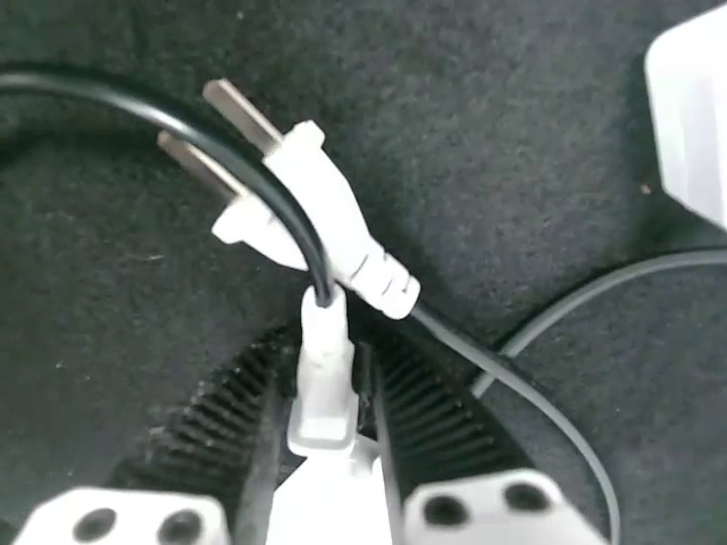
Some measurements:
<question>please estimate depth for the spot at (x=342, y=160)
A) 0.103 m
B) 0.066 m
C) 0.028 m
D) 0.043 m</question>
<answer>A)</answer>
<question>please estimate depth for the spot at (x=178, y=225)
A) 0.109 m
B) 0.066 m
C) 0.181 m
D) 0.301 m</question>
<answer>A)</answer>
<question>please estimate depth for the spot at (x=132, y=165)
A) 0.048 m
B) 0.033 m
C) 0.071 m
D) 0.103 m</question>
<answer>D)</answer>
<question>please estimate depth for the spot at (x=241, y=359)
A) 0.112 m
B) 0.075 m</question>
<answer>A)</answer>
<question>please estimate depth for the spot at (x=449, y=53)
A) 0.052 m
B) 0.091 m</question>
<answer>B)</answer>
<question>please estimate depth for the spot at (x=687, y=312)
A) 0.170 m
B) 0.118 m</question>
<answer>B)</answer>
